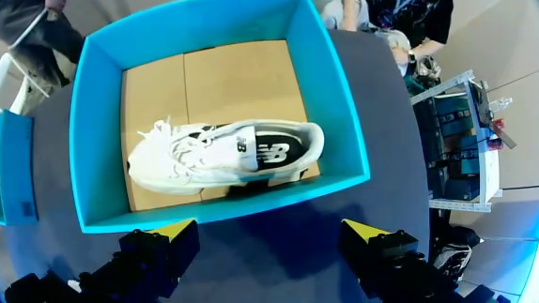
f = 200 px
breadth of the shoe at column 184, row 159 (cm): 7.8
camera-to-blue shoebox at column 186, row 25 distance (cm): 26.0
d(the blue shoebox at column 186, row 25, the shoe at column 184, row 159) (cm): 22.3
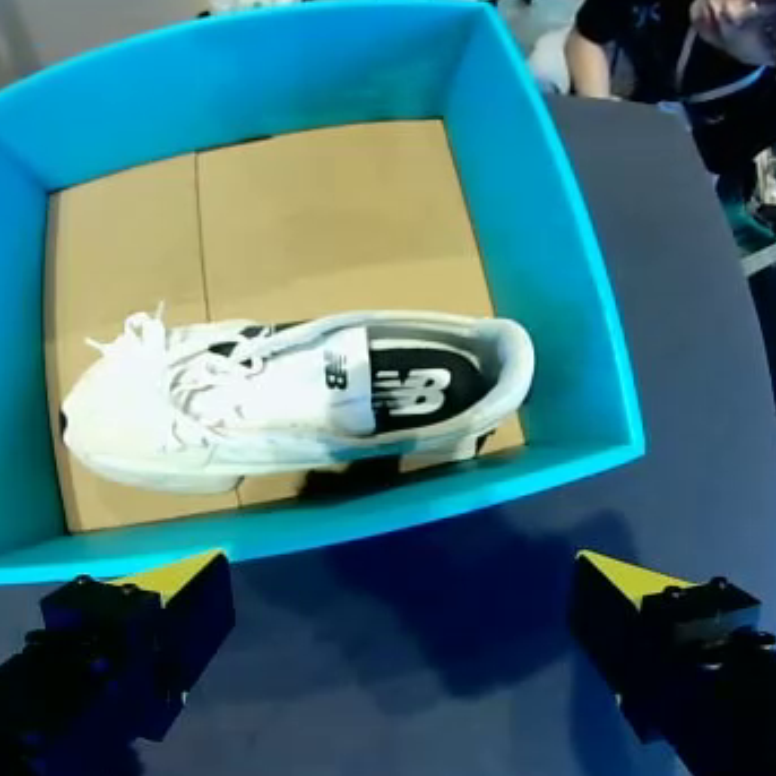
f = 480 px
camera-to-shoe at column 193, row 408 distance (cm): 23.3
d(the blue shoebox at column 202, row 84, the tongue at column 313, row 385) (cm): 23.1
